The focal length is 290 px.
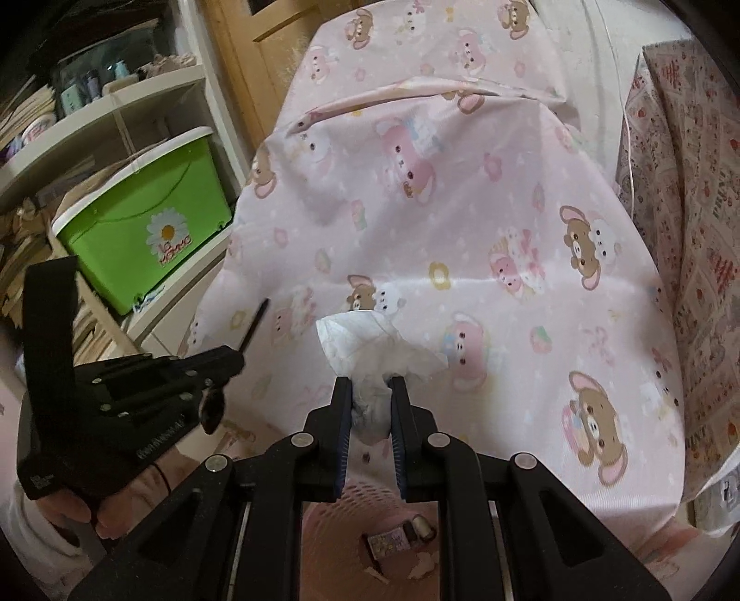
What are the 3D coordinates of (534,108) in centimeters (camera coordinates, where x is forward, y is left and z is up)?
(18.7, -15.9, 19.7)

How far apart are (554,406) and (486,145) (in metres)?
0.224

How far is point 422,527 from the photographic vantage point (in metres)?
0.429

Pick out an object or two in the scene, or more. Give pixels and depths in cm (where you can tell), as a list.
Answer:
- spoon (212, 410): 17.9 cm
- crumpled white tissue (370, 340): 14.2 cm
- green bin (148, 222): 44.4 cm
- wooden door (268, 56)
- patterned blanket (694, 208)
- pink basket (324, 523): 35.3 cm

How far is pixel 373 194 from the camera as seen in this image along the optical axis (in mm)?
270

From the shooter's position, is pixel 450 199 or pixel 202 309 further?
pixel 202 309

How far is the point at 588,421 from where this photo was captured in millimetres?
153

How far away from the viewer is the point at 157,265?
1.608 ft

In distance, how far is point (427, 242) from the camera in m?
0.288

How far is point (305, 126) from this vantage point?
25.3cm

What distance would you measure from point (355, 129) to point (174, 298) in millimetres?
505

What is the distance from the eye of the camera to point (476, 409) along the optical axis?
0.633 feet

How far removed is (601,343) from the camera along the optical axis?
0.640 ft

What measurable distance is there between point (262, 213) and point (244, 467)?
0.326 metres

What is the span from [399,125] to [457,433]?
10.25 inches

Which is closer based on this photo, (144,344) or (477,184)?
(477,184)

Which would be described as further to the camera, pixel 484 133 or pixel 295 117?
pixel 295 117

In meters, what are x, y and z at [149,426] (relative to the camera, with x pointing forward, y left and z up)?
(0.096, 0.104, -0.054)
